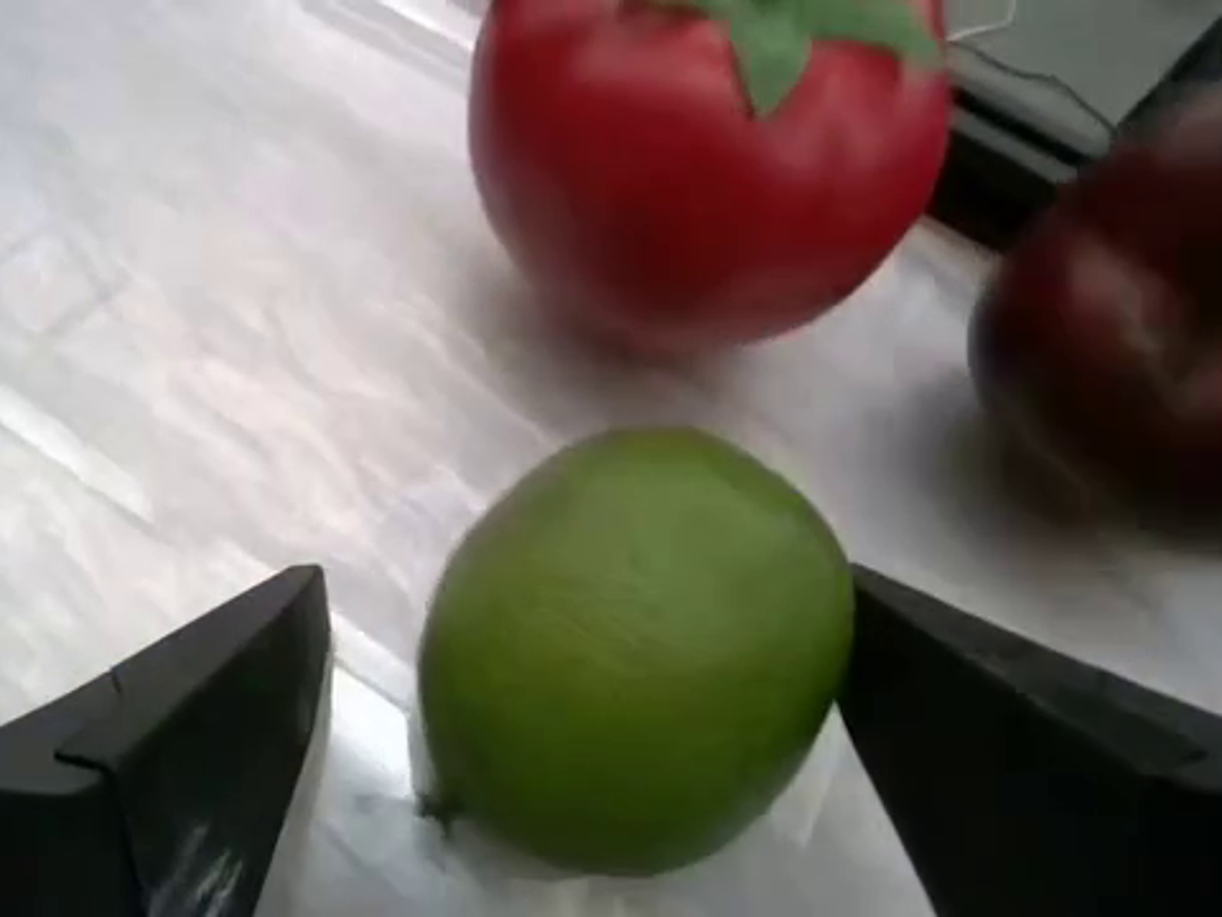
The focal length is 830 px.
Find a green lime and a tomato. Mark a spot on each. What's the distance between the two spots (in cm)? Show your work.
Green lime: pixel (635, 650), depth: about 8.7 cm
Tomato: pixel (703, 154), depth: about 10.7 cm
Gap across the image: about 6.1 cm
Depth gap = 10.7 - 8.7 = 2.0 cm
Straight-line distance = sqrt(gap across the image^2 + depth gap^2) = sqrt(6.1^2 + 2.0^2) = 6.4 cm
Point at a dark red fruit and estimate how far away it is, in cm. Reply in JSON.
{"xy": [1162, 332], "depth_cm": 10.7}
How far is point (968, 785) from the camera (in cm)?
7.7
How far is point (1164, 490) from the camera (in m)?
0.111
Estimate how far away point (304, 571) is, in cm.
10.5
